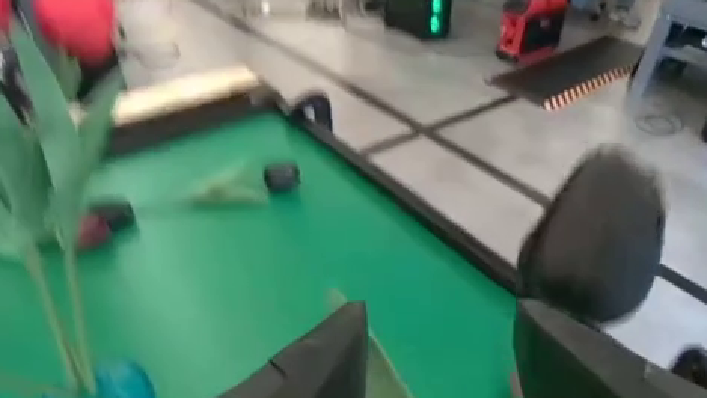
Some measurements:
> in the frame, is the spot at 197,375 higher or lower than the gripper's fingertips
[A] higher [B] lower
B
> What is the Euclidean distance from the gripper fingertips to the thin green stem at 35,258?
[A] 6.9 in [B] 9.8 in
B
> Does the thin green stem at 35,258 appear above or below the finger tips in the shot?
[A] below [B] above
B
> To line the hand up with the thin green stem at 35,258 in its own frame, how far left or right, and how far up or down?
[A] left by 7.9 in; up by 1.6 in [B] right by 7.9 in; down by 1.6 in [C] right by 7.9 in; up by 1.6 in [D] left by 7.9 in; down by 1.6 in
D
